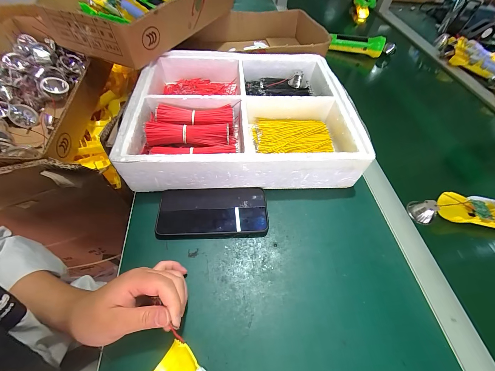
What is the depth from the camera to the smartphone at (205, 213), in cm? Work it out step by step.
Edges: (157, 215), (267, 211)
True size across the line of sight ≈ 17.1 cm
Apparent size = sqrt((267 - 157)^2 + (215 - 211)^2) = 110 px
Focal length ≈ 220 px
Distance from the camera = focal length * true size / apparent size = 220 * 17.1 / 110 = 34.2 cm
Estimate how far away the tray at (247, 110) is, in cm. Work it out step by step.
Edges: (109, 157), (375, 152)
True size across the line of sight ≈ 52.2 cm
Apparent size = sqrt((375 - 109)^2 + (157 - 152)^2) = 266 px
Distance from the camera = focal length * true size / apparent size = 220 * 52.2 / 266 = 43.2 cm
